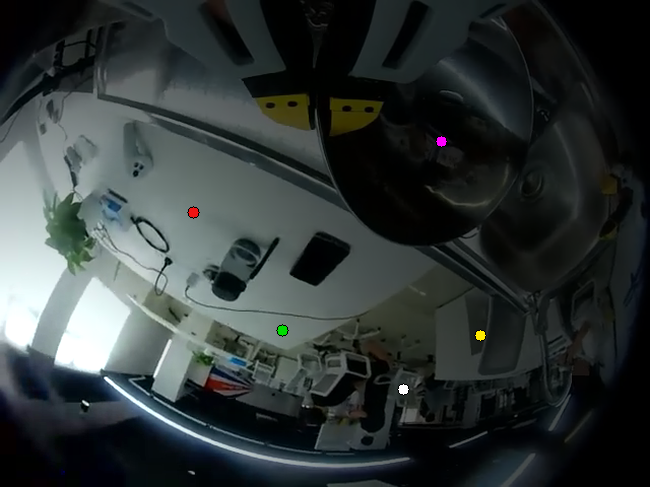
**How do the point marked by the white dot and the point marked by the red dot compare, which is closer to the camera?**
The point marked by the red dot is closest.

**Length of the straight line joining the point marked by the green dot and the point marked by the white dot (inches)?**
Close to 98.7in.

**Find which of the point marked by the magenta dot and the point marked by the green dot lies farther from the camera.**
Farther: the point marked by the green dot

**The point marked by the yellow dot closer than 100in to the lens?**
yes

